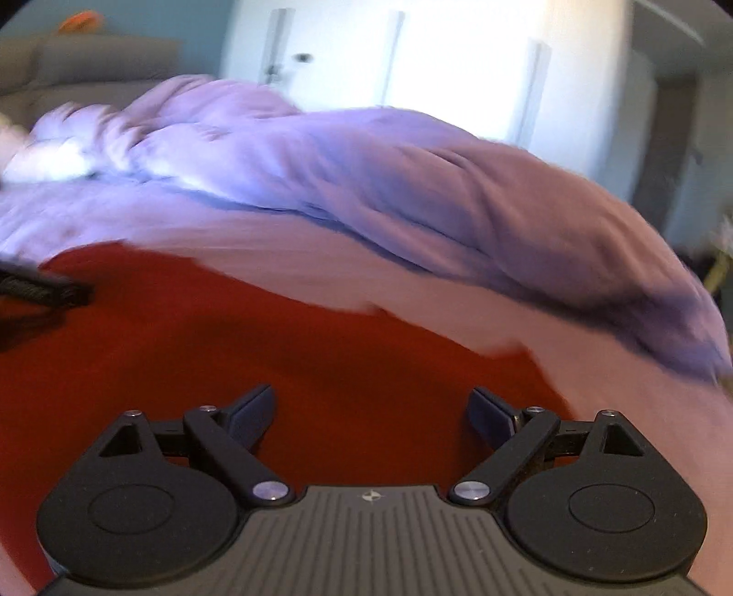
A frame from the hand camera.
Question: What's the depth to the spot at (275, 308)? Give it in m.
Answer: 0.222 m.

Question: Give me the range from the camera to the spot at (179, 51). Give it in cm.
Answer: 121.3 cm.

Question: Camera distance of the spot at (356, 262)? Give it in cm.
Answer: 35.3 cm.

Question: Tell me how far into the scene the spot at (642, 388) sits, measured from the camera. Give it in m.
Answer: 0.227 m.

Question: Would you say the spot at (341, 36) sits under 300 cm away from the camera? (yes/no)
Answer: Yes.

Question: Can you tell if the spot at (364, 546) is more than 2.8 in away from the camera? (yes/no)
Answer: No.

